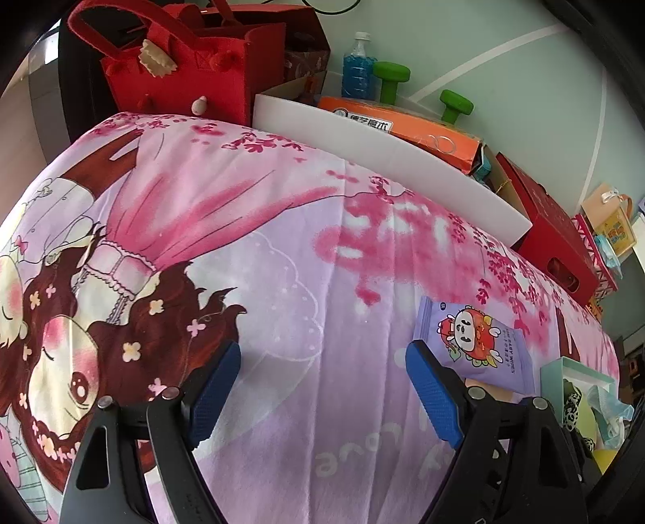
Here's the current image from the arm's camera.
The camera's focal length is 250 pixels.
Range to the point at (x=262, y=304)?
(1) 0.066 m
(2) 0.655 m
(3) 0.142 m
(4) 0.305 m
(3) 0.142 m
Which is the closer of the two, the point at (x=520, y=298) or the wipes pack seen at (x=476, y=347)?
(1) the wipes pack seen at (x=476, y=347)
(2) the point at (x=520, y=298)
(1) the wipes pack seen at (x=476, y=347)
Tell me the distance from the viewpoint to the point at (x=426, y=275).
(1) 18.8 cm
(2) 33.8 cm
(1) 18.8 cm
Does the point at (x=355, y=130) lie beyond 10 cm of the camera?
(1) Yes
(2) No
(1) Yes
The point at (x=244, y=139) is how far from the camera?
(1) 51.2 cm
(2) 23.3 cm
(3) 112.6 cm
(2) 23.3 cm
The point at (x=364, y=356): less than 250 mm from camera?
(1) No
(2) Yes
(2) Yes
